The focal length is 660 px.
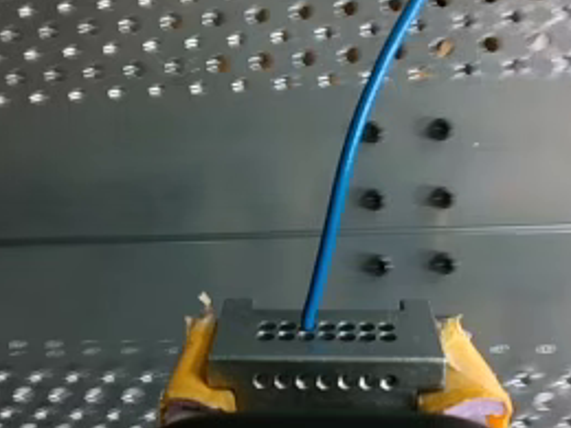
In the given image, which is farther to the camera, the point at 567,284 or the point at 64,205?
the point at 64,205

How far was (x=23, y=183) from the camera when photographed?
1.094 ft

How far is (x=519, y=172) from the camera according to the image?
0.28 meters

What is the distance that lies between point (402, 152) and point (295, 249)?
67 millimetres

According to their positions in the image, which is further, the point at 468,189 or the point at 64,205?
the point at 64,205

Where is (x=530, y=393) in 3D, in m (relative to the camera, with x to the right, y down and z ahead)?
(0.112, 0.082, 0.294)

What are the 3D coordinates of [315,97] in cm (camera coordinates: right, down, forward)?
(1.3, -5.2, 30.0)

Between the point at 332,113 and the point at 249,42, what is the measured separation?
0.05m

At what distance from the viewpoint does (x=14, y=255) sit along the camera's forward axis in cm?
33.9

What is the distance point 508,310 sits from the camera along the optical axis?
11.51 inches

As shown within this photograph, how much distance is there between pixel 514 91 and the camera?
0.28 m

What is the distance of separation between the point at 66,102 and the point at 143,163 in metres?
0.05

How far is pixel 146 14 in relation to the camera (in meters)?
0.31

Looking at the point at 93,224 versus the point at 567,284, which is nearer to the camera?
the point at 567,284

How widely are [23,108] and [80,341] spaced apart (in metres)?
0.12

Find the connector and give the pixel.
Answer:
(326,339)

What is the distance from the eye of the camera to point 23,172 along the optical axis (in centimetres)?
33.3

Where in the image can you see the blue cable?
(341, 185)

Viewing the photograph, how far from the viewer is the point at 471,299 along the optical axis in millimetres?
295
